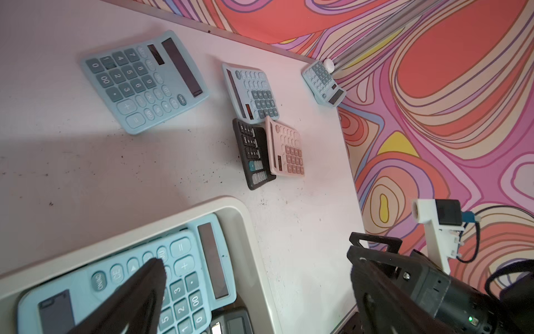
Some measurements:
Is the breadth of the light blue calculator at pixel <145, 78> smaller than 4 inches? no
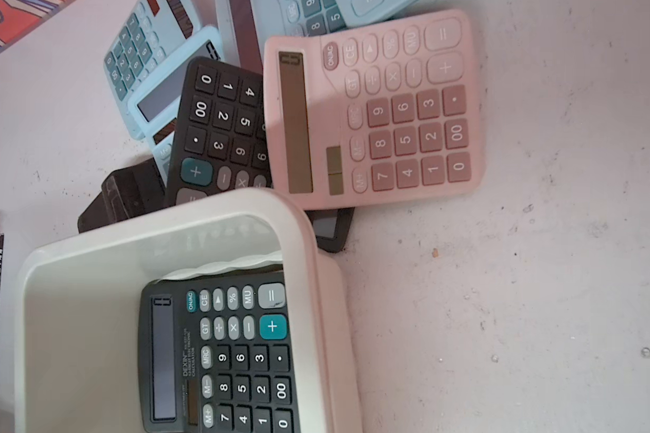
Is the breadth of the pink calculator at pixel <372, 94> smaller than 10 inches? yes
